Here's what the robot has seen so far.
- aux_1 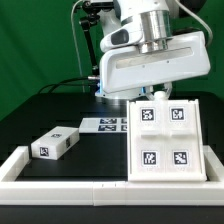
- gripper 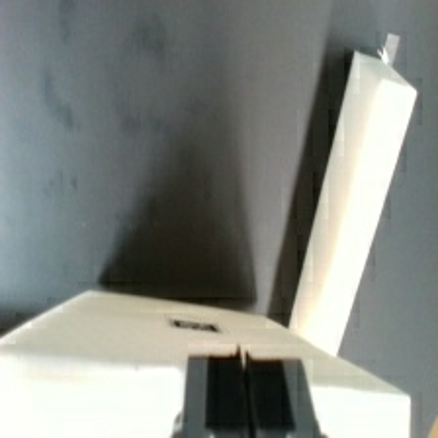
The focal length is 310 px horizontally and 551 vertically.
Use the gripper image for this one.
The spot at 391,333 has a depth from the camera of 257 millimetres.
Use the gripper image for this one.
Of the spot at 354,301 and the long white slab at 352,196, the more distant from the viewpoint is the spot at 354,301.
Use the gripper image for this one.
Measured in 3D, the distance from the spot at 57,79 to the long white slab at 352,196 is 165 millimetres.
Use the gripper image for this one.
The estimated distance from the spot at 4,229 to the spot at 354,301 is 242 millimetres.
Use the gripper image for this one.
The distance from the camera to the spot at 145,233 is 199 millimetres.
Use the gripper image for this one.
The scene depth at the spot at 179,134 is 182 millimetres.
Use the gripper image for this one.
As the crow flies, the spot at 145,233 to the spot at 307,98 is 112 millimetres.
